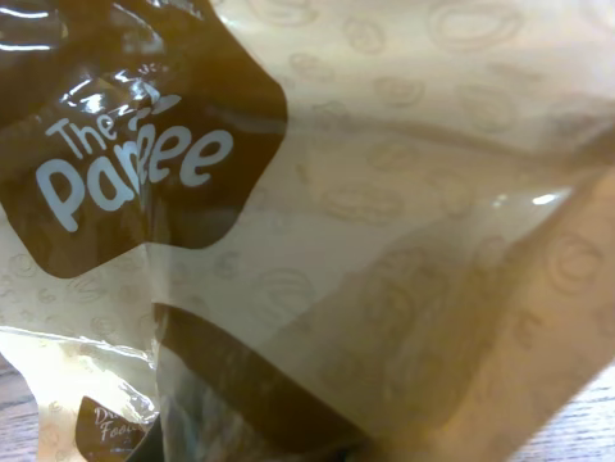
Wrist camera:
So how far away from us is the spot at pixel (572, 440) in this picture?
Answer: 9.8 cm.
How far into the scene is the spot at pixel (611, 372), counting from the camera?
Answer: 9.0 cm.
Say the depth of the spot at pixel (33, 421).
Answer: 12.1 cm.
